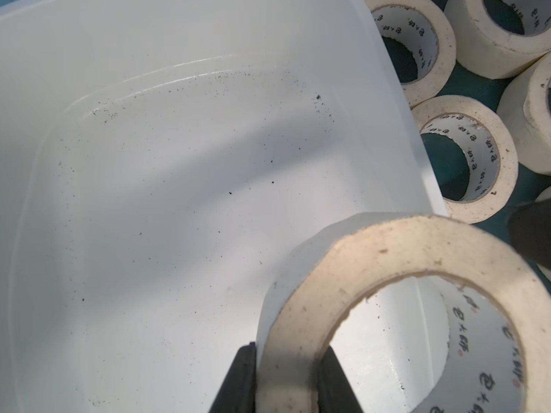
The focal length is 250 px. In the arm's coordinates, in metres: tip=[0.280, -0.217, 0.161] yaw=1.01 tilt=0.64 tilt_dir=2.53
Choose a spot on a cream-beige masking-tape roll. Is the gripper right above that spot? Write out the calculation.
Cream-beige masking-tape roll: pixel (404, 247)
Spot straight below the gripper: (293, 340)
Offset right in the image: about 0.033 m
Offset up in the image: about 0.032 m
Image right, in the arm's axes = (cos(yaw), sin(yaw)) = (cos(1.01), sin(1.01)) = (0.532, 0.847)
Image up, in the arm's axes = (-sin(yaw), cos(yaw)) = (-0.847, 0.532)
Move = offset right * image right + offset up * image up = 0.033 * (0.532, 0.847) + 0.032 * (-0.847, 0.532) = (-0.010, 0.045) m
Goal = tip + move = (0.280, -0.217) + (-0.010, 0.045) = (0.270, -0.172) m
Length of the move = sqrt((-0.010)^2 + 0.045^2) = 0.046 m
Lined up (within 0.02 m)? 0.046 >= 0.02, so no
